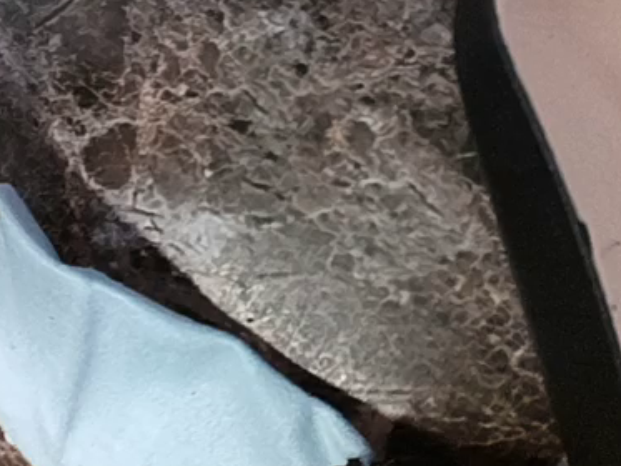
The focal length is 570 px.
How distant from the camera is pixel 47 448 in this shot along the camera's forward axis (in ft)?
0.44

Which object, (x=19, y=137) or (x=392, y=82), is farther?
(x=19, y=137)

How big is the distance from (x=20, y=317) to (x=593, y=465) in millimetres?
130

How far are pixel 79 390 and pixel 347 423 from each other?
0.216 feet

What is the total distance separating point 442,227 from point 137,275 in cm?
6.8

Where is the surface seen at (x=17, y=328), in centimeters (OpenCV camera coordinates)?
(-7.5, 2.5, 13.3)

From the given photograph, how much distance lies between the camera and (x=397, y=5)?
10.5 cm

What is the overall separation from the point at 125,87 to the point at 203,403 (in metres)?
0.07

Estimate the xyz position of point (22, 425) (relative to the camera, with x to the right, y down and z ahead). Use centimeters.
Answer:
(-7.9, 5.3, 13.8)

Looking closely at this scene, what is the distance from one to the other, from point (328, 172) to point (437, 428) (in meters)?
0.05

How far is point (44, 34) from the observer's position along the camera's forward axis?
14.1cm

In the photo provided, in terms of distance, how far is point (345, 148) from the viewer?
10.8cm

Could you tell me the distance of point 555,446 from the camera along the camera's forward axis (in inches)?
3.67

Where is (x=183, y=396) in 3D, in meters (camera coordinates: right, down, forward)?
(-0.027, 0.035, 0.116)

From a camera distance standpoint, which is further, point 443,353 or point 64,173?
point 64,173

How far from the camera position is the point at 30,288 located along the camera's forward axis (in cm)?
12.8

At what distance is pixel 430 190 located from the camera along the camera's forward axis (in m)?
0.10

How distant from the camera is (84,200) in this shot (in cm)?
13.2

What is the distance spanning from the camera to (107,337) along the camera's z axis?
122 mm

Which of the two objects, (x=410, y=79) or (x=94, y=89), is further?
(x=94, y=89)
